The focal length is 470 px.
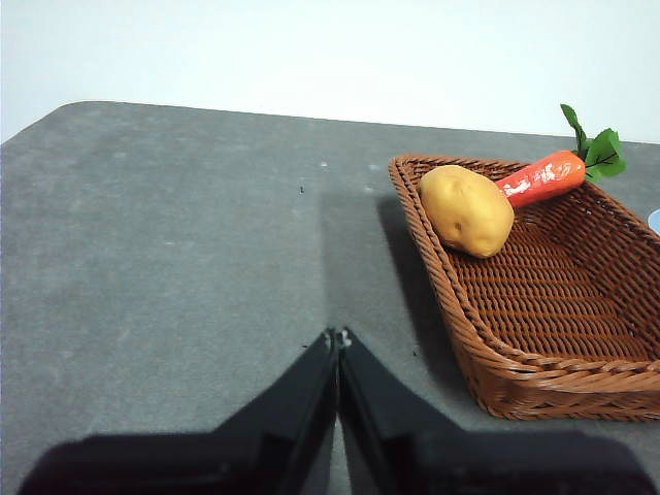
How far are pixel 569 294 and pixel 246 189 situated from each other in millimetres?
322

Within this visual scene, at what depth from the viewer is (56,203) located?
0.426 metres

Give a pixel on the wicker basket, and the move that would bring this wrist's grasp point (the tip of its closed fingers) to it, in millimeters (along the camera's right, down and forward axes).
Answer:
[578,299], offset (189, 14, 238)

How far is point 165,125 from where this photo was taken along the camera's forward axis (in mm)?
644

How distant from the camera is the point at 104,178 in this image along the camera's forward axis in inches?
18.84

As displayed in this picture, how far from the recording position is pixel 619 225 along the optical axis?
389 millimetres

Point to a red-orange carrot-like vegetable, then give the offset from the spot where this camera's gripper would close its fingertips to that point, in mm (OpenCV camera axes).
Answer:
(540, 176), offset (188, -93, 302)

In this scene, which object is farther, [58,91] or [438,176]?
[58,91]

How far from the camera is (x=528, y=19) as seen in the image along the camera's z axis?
0.687m

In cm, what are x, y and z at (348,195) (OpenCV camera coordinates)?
(1.1, -5.8, 51.1)

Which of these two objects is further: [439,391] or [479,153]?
[479,153]

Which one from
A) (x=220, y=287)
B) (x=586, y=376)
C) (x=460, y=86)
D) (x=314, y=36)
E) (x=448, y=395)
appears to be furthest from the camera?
(x=460, y=86)

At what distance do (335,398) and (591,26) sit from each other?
788 millimetres

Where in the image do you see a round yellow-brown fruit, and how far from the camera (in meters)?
(466, 209), 0.375 meters

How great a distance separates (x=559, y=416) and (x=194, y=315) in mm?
236

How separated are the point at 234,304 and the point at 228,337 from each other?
0.033 meters

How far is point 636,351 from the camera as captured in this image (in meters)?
0.325

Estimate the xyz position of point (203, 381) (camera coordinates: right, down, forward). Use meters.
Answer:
(-0.079, 0.078, 0.275)

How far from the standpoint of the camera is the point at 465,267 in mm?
392

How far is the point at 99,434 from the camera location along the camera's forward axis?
0.239 metres
